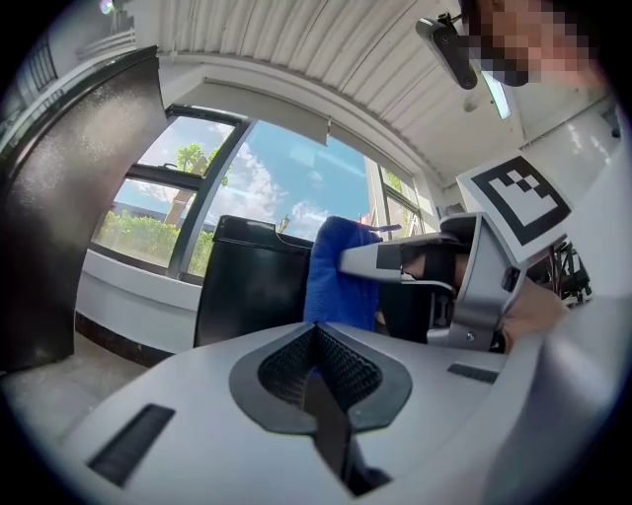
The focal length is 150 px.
**In this picture, how far from the camera is the surface at (235, 252)? Measure in feet.**
0.5

**Estimate depth: the surface at (285, 126). Measure in feet.**
4.1

**If you measured straight from the surface at (414, 190) to the surface at (256, 247) with a ruler, what would you get? Measure in feet.**
9.4

**In this picture, how far from the camera is the surface at (352, 186)? Measure in feet.**
5.9

**How far away from the viewer does the surface at (414, 190) sit? Measure in feet.**
7.1

**Going by depth from the camera, is the surface at (256, 247) the nearer one relative to the surface at (238, 119)?**
yep

